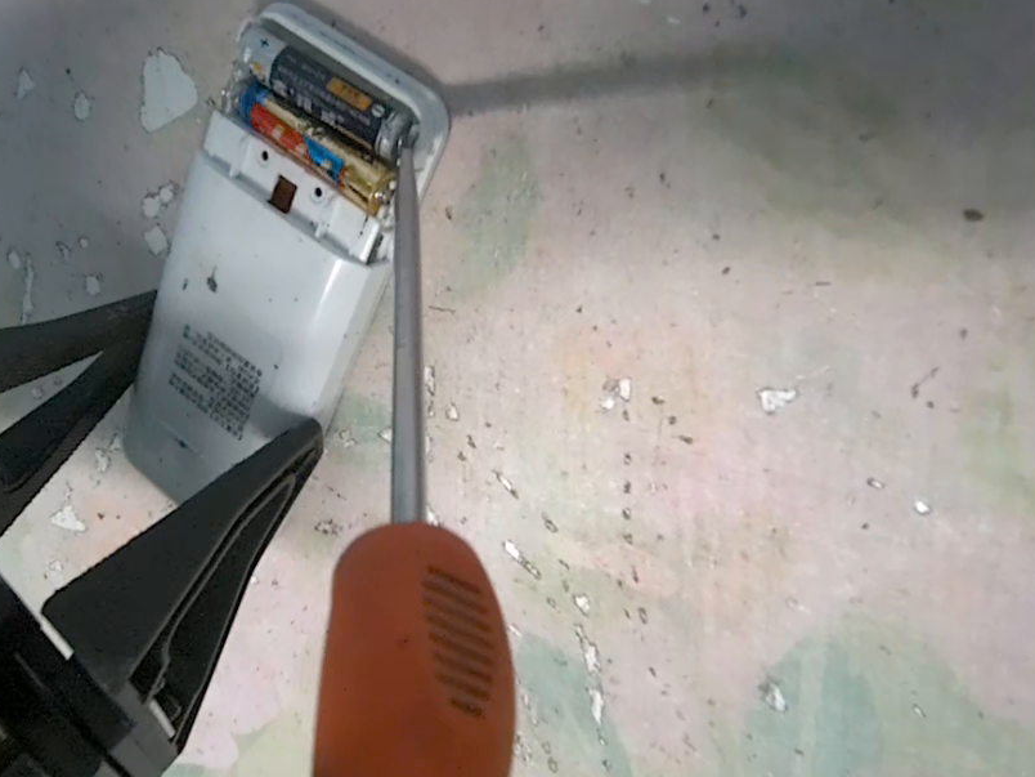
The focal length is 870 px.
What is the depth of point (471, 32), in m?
0.18
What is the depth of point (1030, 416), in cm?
15.2
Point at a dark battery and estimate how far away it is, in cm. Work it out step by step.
Location: (300, 79)
Edge pixels: (271, 65), (403, 140)
Apparent span = sqrt((403 - 271)^2 + (140 - 65)^2) = 152 px
Real span ≈ 3.6 cm
Distance from the camera = focal length * real span / apparent span = 870 * 3.6 / 152 = 20.6 cm
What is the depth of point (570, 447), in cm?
19.7
